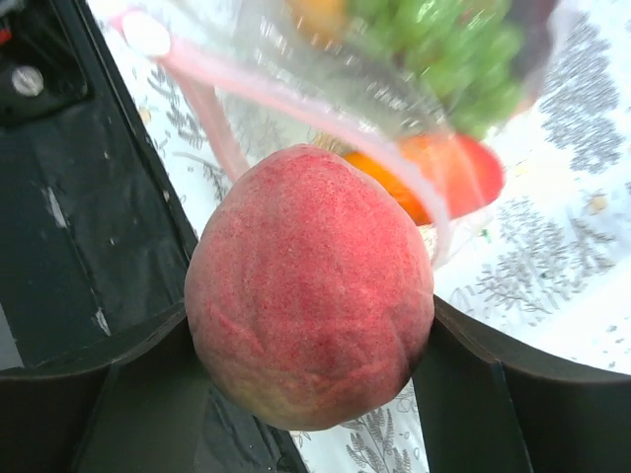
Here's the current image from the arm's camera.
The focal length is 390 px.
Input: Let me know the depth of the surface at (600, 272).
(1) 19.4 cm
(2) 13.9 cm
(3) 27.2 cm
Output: 3
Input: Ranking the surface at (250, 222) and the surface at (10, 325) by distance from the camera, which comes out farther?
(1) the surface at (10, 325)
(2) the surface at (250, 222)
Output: 1
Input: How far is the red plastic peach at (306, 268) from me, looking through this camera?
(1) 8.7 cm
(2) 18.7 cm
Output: 1
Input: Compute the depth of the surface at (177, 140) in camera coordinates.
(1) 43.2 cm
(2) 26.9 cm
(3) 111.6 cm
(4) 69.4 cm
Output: 2
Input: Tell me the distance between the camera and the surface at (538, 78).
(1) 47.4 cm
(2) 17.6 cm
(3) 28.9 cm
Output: 3
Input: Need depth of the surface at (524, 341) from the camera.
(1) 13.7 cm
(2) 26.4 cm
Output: 2
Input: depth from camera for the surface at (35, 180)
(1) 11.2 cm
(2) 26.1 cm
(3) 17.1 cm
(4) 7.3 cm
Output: 2
